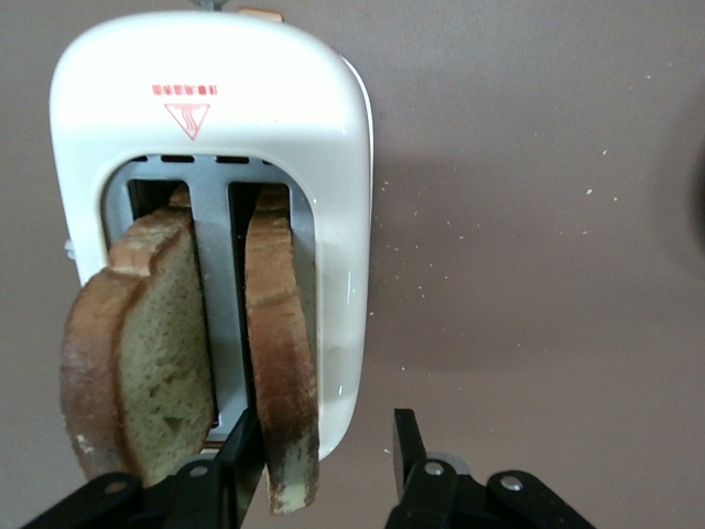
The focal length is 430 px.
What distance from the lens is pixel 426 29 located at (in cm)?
28.8

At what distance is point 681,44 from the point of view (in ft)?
0.952

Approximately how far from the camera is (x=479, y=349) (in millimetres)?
384

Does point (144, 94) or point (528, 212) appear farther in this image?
point (528, 212)

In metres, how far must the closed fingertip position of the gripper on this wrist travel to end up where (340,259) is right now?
0.068

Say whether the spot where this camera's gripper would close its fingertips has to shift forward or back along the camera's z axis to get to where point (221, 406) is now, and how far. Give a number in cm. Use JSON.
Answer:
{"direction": "forward", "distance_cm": 5.0}

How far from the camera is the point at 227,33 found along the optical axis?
151mm

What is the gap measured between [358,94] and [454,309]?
23.8 centimetres

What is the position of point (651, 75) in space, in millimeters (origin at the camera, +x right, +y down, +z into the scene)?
(208, -136, 297)

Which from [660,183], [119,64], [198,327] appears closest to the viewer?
[119,64]

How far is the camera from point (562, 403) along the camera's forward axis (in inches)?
15.95

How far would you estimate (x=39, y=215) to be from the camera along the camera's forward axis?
0.341m

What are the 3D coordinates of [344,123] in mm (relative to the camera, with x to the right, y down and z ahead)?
(-4, -54, 160)

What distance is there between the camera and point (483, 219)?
0.338 meters

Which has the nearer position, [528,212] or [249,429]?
[249,429]

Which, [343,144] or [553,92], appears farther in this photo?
[553,92]

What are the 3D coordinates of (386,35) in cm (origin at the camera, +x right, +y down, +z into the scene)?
(2.0, -15.9, 29.0)

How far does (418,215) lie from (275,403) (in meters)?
0.228

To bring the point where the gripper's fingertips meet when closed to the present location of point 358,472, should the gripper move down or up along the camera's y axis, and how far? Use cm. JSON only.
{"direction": "down", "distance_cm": 14.9}

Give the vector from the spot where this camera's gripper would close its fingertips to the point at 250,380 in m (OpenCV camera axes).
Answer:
(-0.042, -0.006, 0.049)

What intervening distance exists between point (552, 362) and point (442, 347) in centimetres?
10.3

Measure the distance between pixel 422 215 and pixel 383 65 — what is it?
11.3 cm

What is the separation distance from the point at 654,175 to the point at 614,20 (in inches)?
4.61

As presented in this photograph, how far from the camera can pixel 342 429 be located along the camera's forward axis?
219 millimetres

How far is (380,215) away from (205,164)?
18.7 centimetres

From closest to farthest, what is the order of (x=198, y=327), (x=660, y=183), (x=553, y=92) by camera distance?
(x=198, y=327), (x=553, y=92), (x=660, y=183)

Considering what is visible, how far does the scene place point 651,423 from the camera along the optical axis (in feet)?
1.352
